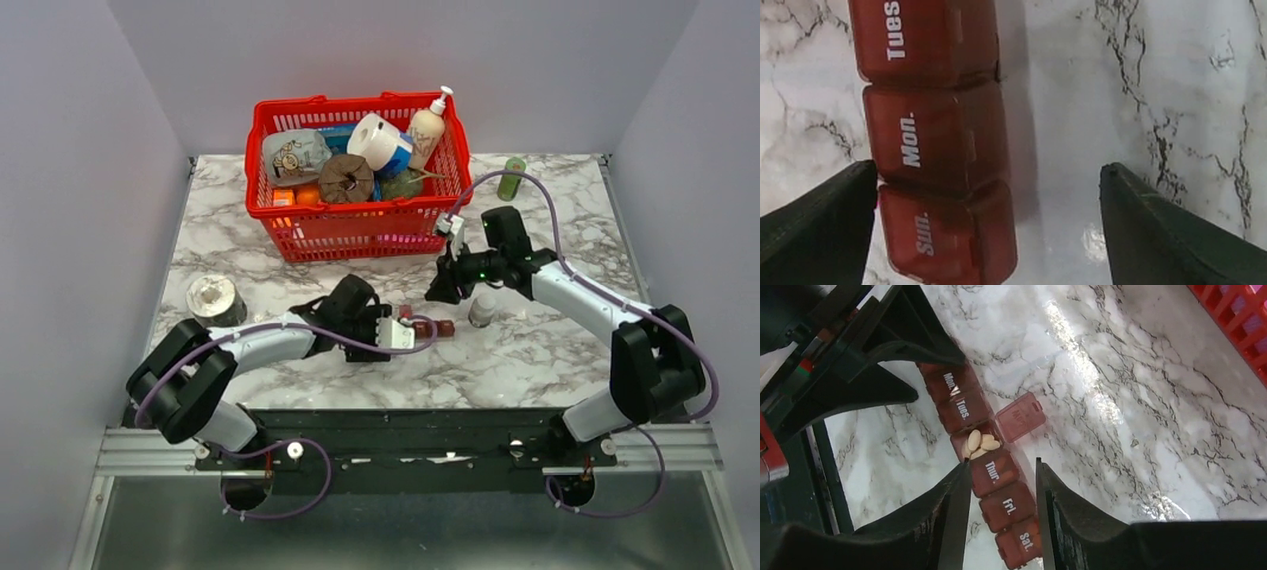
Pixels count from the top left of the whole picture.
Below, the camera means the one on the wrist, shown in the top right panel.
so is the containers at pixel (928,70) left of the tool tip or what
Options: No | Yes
Yes
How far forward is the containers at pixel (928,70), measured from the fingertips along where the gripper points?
10 mm
